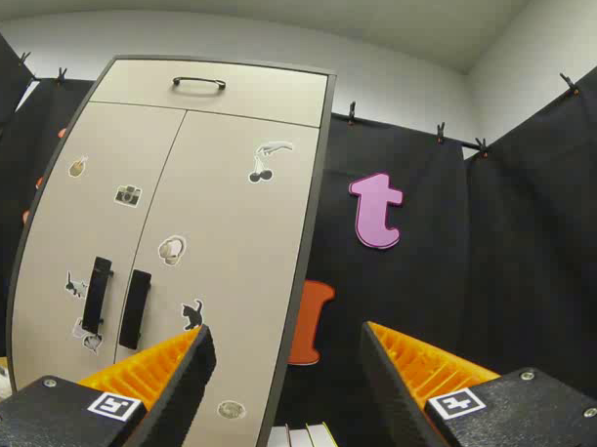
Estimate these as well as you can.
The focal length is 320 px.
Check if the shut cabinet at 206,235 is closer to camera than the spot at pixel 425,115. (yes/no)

yes

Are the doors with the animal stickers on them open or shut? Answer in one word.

Shut

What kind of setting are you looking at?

It's an indoor space with white walls partly covered by black curtains, with a sticker-decorated cabinet standing in front.

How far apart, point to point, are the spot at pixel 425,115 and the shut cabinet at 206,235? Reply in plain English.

approx 81.1 inches

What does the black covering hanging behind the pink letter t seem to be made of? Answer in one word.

Fabric

